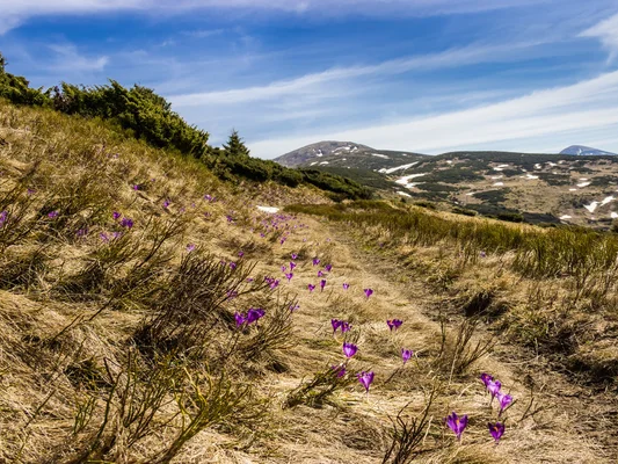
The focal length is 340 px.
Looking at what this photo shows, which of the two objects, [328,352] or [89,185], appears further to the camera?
[89,185]

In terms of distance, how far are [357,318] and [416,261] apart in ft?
11.5

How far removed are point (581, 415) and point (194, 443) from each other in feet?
7.81

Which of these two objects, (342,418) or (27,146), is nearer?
(342,418)

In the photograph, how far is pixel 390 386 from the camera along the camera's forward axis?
2290 millimetres

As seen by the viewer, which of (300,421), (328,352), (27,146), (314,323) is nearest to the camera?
(300,421)

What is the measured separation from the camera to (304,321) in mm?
3246

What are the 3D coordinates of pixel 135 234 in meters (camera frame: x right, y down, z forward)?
(-1.91, 0.03, 3.81)

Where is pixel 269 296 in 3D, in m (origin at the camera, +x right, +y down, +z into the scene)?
(-0.39, 0.64, 3.37)

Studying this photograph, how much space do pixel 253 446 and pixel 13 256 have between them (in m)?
1.94

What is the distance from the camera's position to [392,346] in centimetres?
294

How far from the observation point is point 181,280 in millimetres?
2630

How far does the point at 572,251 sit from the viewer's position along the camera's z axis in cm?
478

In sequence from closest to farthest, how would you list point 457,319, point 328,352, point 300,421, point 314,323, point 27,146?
point 300,421 → point 328,352 → point 314,323 → point 457,319 → point 27,146

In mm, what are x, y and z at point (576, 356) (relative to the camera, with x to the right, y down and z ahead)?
(2263, 1052, 2736)

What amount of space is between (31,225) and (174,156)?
26.5 feet

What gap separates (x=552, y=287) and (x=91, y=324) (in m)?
4.74

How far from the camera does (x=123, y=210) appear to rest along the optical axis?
448 centimetres

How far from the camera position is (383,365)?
2.58 metres

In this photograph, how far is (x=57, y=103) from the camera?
46.0 ft

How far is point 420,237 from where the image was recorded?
8.13 meters

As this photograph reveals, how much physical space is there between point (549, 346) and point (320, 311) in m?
2.22
